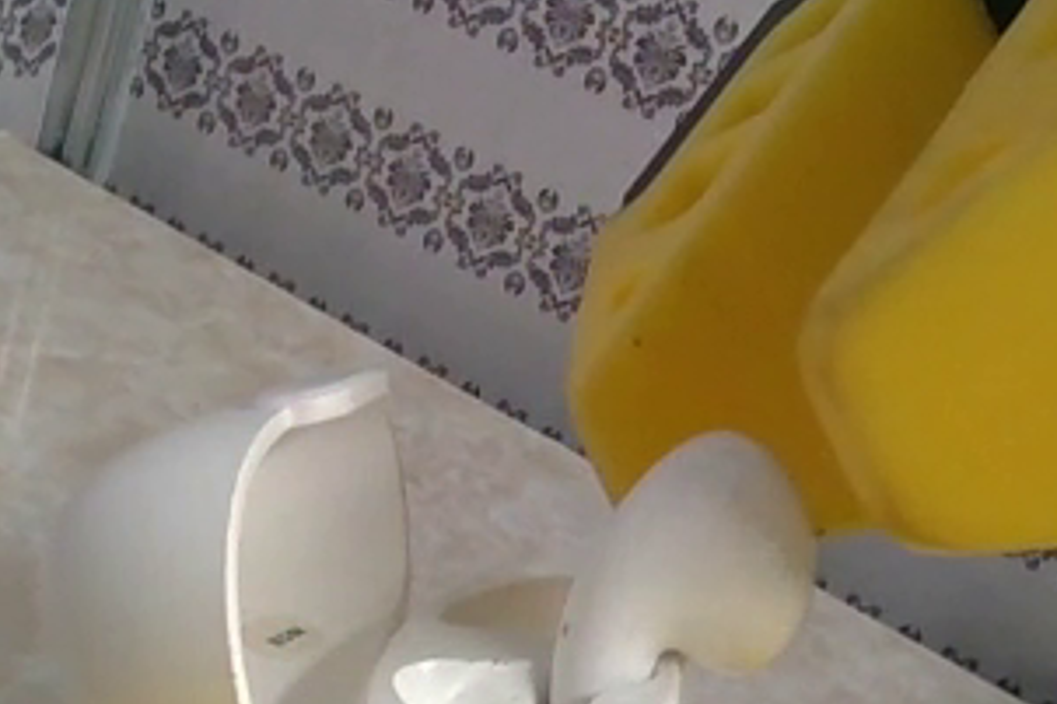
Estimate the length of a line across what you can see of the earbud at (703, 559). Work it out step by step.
Real size ~ 1.7 cm
Opposite edges: (567, 598), (810, 529)
Apparent size = sqrt((810 - 567)**2 + (598 - 529)**2) = 253 px
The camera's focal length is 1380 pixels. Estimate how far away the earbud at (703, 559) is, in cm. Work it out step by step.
Depth = focal length * real size / apparent size = 1380 * 1.7 / 253 = 9.3 cm
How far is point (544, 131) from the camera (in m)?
0.811
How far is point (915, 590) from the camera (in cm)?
77.5
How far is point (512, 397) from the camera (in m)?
0.856
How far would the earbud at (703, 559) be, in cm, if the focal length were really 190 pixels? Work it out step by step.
Depth = focal length * real size / apparent size = 190 * 1.7 / 253 = 1.3 cm
